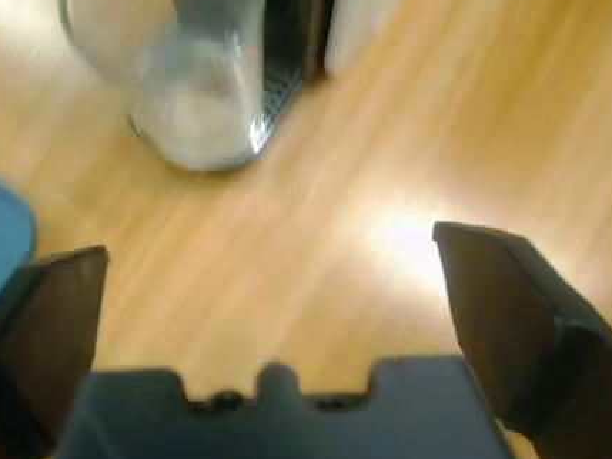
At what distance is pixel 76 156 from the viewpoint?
249 mm

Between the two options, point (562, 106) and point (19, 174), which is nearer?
point (19, 174)

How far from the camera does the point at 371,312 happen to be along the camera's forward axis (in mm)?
239

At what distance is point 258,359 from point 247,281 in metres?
0.04

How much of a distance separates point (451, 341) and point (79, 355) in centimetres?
20.1

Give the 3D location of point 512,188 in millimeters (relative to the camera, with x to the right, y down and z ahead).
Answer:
(120, -23, 264)

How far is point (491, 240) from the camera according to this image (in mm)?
100

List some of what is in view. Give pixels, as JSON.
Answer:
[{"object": "coffee", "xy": [197, 107]}]

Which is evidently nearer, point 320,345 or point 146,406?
point 146,406

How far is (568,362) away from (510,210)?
199 millimetres

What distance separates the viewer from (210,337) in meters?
0.23

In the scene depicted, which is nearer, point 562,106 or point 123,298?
point 123,298

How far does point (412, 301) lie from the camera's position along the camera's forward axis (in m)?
0.24

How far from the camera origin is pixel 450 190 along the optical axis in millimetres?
261

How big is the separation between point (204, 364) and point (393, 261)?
0.12 metres

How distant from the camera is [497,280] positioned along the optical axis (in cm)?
9.6

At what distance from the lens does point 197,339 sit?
0.747 ft

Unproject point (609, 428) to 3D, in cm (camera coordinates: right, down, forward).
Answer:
(4.9, 3.2, 7.0)
